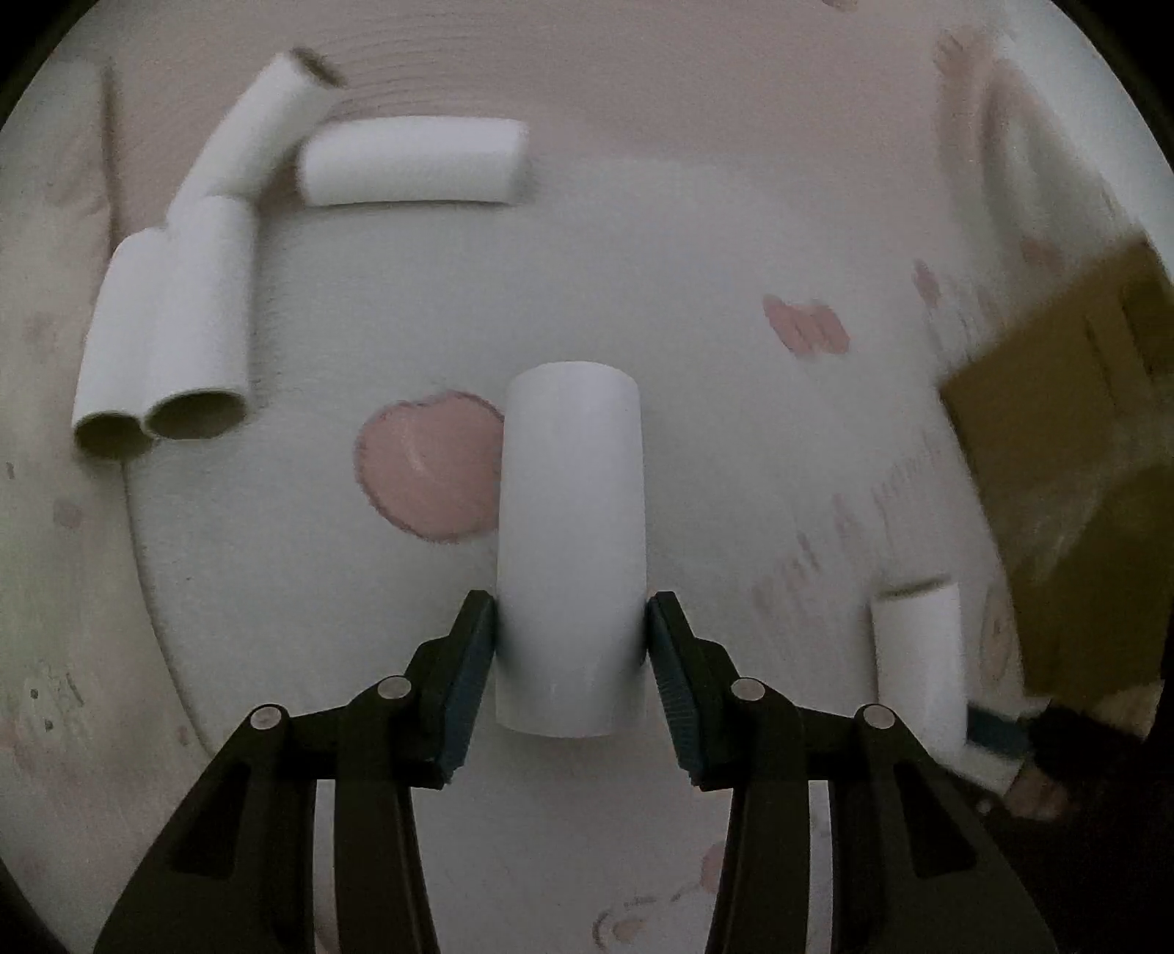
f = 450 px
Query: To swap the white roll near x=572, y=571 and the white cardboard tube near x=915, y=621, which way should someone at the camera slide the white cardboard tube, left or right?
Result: Left
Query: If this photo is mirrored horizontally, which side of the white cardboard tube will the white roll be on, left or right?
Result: Right
